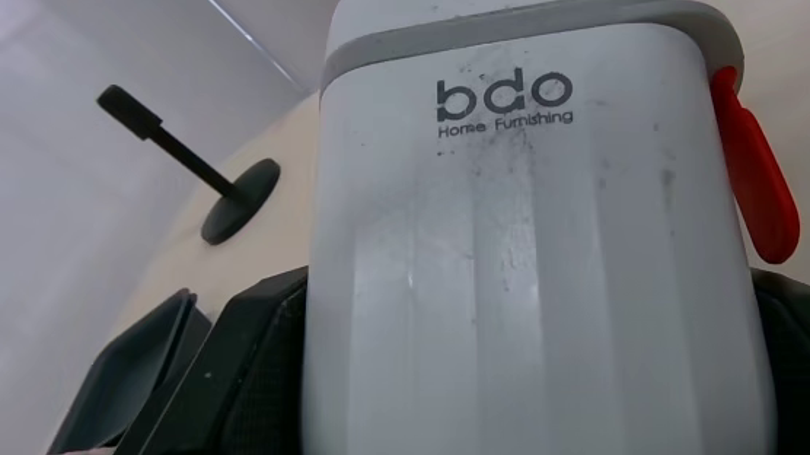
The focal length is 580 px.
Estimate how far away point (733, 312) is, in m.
0.068
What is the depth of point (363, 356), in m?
0.070
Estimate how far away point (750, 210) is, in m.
0.095
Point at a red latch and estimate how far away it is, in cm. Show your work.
Pixel: (759, 185)
Edge pixels: (715, 73), (787, 259)
Size in pixels = √((787 - 715)² + (259 - 73)²) = 199 px
Physical size ≈ 3.3 cm
Depth = focal length × physical size / size in pixels = 580 × 3.3 / 199 = 9.6 cm
